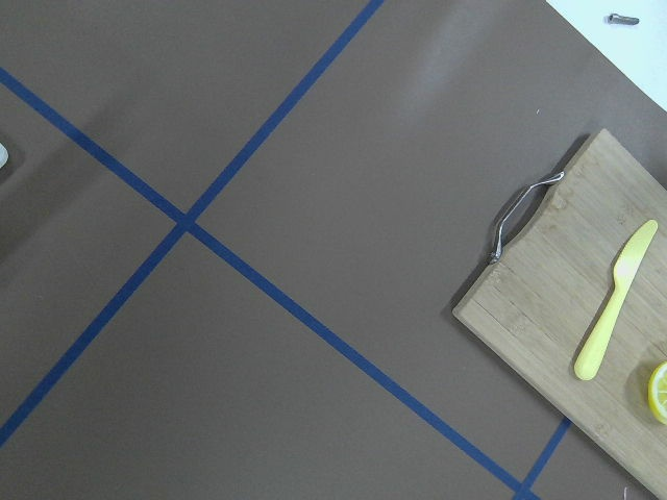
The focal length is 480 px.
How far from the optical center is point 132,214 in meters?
0.41

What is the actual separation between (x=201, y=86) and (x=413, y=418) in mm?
353

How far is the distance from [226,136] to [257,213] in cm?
7.2

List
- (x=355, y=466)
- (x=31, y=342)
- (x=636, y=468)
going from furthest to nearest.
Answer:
1. (x=636, y=468)
2. (x=355, y=466)
3. (x=31, y=342)

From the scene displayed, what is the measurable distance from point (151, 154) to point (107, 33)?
0.362 feet

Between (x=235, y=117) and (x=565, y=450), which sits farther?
(x=565, y=450)

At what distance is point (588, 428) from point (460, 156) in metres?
0.29

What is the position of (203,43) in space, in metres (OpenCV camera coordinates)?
(-0.115, -0.186, 0.428)

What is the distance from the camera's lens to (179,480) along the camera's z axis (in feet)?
1.34

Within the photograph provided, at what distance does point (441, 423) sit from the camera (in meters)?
0.45

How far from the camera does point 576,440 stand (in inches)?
18.58

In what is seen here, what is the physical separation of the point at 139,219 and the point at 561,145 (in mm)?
407

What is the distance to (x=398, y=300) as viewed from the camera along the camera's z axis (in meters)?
0.45

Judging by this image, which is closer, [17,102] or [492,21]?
[17,102]

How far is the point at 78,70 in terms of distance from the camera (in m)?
0.41

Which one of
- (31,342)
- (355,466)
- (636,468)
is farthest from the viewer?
(636,468)

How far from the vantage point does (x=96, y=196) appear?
0.41m

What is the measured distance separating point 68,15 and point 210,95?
0.13 metres

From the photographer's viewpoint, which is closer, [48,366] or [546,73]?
[48,366]

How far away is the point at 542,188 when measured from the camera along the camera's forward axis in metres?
0.48

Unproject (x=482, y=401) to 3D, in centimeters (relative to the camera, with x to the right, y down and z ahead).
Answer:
(13.9, 14.0, 45.7)

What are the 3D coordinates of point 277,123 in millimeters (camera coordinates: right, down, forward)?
(-51, -117, 436)

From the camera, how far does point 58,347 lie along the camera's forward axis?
1.300ft
